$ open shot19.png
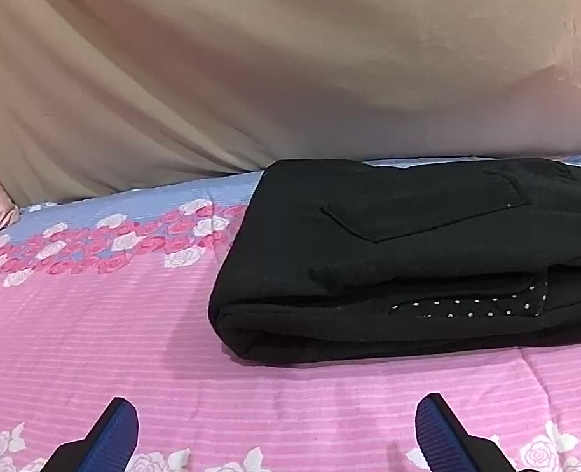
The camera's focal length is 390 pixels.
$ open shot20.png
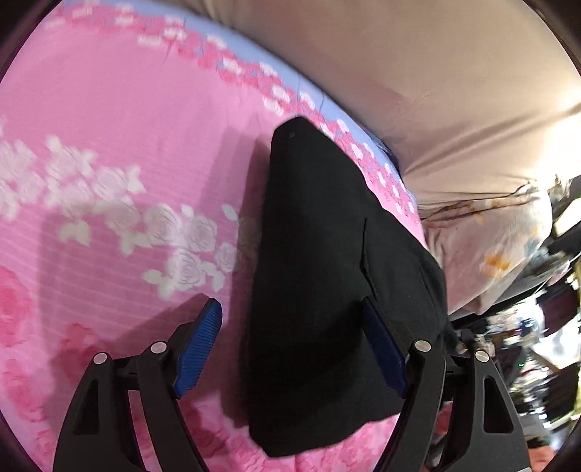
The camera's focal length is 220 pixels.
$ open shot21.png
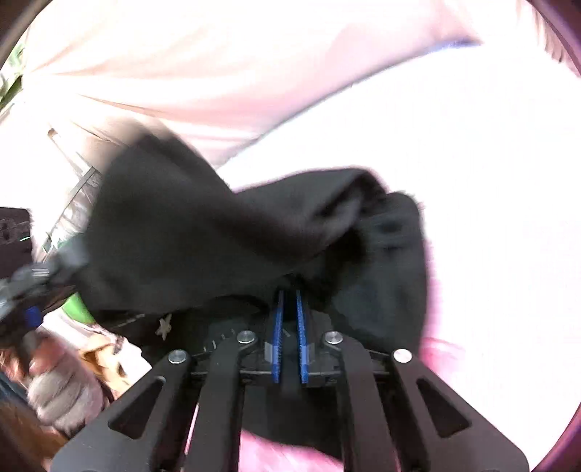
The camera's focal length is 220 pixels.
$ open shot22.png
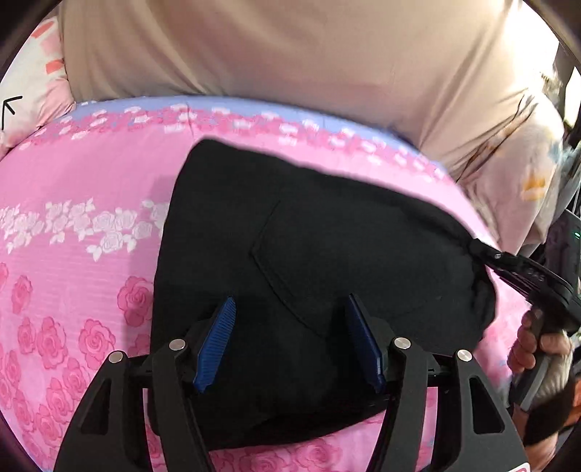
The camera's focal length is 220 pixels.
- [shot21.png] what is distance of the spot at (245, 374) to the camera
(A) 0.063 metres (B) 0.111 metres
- A
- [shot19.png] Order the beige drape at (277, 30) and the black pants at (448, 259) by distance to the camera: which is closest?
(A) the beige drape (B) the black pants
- B
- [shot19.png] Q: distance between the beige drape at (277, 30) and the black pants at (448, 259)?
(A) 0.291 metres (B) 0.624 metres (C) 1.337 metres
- A
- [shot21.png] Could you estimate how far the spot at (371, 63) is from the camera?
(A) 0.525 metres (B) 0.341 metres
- B
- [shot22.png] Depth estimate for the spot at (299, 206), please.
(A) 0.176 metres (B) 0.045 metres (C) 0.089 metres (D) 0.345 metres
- A
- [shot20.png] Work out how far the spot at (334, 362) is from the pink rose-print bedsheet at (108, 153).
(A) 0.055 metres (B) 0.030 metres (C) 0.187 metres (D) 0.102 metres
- C
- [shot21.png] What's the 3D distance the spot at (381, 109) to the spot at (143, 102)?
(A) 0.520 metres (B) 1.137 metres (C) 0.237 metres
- A
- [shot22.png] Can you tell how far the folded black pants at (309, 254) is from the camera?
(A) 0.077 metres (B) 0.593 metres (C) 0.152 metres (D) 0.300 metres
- C
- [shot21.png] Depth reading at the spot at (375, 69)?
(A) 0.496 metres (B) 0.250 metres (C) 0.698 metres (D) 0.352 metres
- D
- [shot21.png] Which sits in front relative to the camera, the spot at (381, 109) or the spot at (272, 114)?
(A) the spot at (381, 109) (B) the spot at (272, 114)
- A
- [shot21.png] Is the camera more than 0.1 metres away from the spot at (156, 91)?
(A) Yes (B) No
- A
